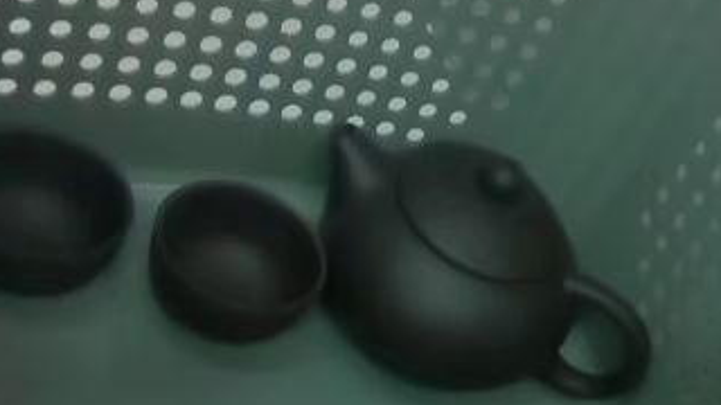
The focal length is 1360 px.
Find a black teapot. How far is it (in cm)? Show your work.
Location: (444, 273)
Endpoints: (325, 247), (604, 287)
Size in the image = √((604 − 325)² + (287 − 247)²) = 282 px
True size ≈ 8.1 cm
Distance from the camera = focal length × true size / size in the image = 1360 × 8.1 / 282 = 39.1 cm
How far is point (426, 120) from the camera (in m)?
0.408
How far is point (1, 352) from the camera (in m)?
0.339
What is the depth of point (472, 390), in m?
0.384
